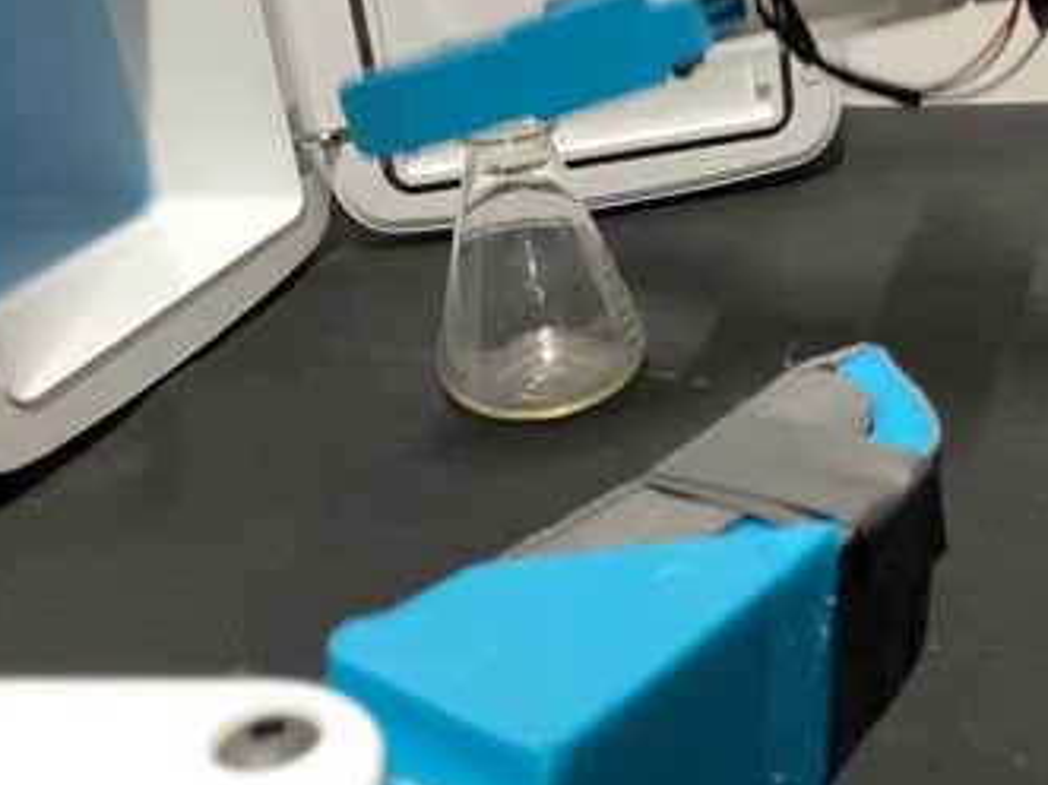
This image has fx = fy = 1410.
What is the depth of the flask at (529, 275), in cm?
53.5
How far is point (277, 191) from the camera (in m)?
0.706
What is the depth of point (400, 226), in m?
0.720
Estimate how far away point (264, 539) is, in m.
0.465
